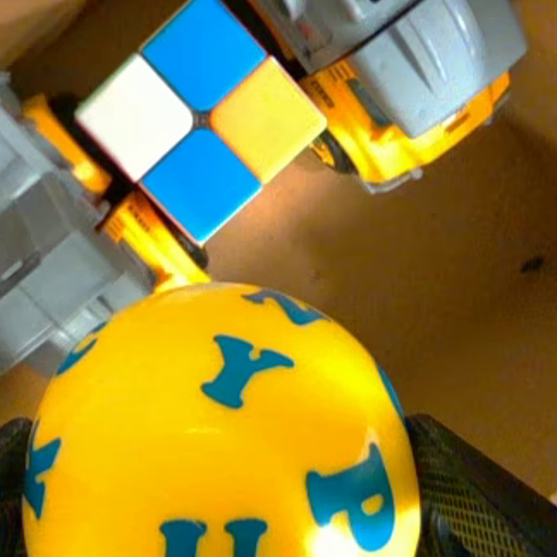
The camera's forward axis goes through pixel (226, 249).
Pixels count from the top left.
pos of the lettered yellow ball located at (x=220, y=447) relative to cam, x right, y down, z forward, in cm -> 0.0, 2.6, 7.3
